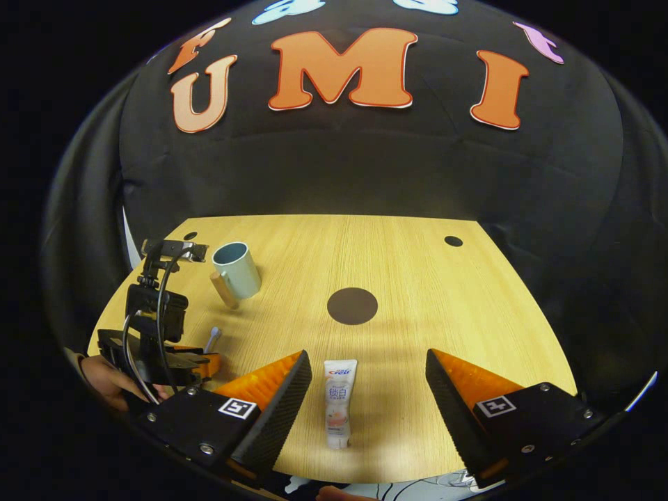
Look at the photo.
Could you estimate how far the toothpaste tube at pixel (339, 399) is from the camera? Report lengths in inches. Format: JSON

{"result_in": 8.3}

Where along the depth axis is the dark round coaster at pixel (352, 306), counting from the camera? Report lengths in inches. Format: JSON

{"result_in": 14.3}

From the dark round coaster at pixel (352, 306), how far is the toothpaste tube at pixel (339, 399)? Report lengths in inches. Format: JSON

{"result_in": 7.2}

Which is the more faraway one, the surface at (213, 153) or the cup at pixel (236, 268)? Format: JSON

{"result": "surface at (213, 153)"}

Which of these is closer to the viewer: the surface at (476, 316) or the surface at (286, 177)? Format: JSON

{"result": "surface at (476, 316)"}

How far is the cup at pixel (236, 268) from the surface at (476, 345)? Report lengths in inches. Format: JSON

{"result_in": 16.4}

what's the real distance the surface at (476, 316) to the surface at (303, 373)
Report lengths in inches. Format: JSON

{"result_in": 12.6}

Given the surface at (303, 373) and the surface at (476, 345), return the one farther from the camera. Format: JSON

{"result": "surface at (476, 345)"}

